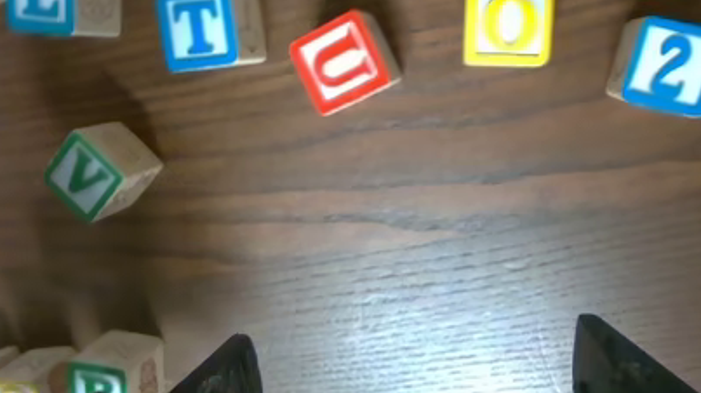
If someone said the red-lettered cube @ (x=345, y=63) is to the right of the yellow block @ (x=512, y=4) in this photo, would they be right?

no

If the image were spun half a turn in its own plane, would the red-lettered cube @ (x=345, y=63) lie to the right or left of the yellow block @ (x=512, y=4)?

right

